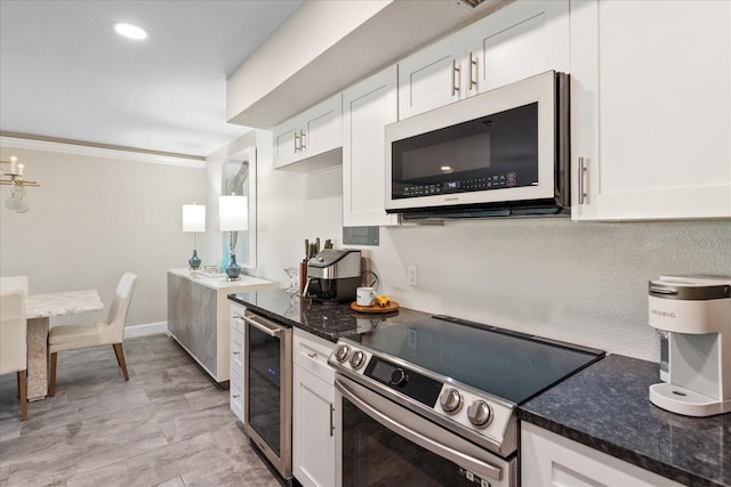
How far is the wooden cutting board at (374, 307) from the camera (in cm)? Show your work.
Edges: (350, 308), (399, 306)
Real size: about 26.0 cm
Size in the image = sqrt((399 - 350)^2 + (308 - 306)^2) = 49 px
Focal length: about 380 px
Depth = focal length * real size / size in the image = 380 * 26.0 / 49 = 201.6 cm
